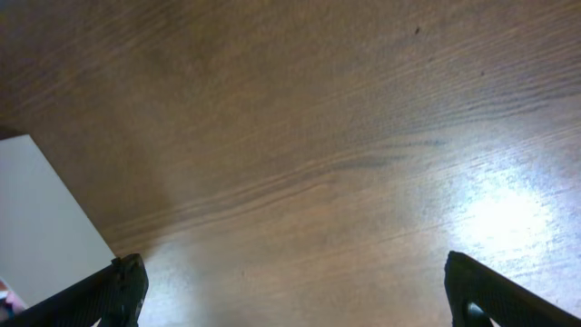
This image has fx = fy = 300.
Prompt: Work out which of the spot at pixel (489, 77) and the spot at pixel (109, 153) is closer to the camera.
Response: The spot at pixel (489, 77).

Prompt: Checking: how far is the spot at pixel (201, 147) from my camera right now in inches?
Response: Around 10.8 inches.

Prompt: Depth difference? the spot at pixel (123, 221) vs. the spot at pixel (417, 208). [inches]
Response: Around 1.9 inches.

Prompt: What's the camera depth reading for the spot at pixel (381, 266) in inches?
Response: Around 11.4 inches.

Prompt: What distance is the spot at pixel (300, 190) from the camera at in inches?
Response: Around 10.8 inches.

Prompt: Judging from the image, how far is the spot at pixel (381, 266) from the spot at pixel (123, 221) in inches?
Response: Around 10.7 inches.

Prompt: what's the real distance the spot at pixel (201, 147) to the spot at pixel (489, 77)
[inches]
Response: Around 9.6 inches.

